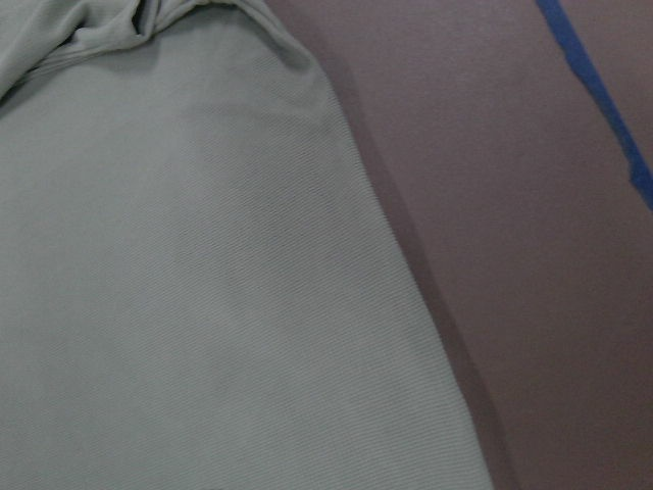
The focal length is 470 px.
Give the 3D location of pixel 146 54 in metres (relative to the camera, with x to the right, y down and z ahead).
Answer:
(-0.132, -0.137, 0.342)

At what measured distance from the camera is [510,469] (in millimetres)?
226

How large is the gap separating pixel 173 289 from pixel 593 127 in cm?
25.8

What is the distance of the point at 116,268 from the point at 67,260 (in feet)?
0.15

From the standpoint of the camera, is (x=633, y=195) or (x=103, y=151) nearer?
(x=633, y=195)

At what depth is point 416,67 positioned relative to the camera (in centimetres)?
27.1

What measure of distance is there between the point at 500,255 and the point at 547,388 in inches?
2.64

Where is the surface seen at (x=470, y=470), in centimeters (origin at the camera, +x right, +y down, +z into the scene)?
(6.9, 10.9, 22.6)

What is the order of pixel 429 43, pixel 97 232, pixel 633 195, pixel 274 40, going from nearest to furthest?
pixel 633 195, pixel 429 43, pixel 274 40, pixel 97 232

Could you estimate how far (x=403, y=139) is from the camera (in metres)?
0.27

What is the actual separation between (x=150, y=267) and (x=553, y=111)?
25.9 cm

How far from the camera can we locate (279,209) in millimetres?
286

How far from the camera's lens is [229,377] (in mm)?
284

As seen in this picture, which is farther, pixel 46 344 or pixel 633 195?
pixel 46 344

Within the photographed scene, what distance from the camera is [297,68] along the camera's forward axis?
0.966 feet

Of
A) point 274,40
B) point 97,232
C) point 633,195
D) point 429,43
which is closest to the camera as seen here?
point 633,195

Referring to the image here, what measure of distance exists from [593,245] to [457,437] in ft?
0.37

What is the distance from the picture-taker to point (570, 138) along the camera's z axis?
237 millimetres

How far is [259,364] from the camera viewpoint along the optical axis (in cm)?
27.7

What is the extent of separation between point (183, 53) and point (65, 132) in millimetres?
114

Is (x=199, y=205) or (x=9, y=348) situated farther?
(x=9, y=348)

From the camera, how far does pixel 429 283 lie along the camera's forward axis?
0.25 m

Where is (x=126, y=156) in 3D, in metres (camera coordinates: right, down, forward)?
(-0.144, -0.062, 0.336)
